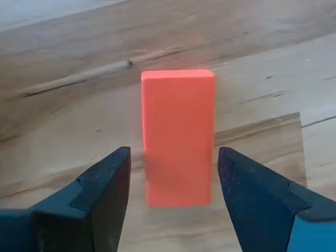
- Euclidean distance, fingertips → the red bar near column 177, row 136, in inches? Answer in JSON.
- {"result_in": 0.4}
